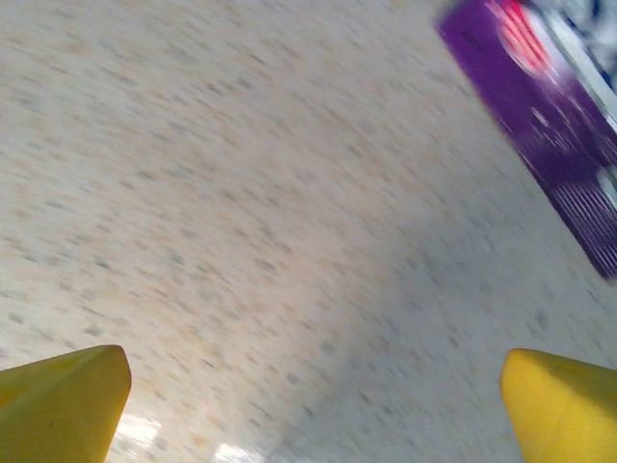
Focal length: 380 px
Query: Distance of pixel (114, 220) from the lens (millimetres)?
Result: Approx. 146 mm.
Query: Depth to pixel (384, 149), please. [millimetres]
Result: Approx. 159 mm.
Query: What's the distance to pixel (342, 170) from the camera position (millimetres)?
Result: Approx. 156 mm.
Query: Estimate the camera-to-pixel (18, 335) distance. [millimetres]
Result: Approx. 141 mm.
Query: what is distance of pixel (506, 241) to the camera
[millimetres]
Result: Approx. 163 mm.
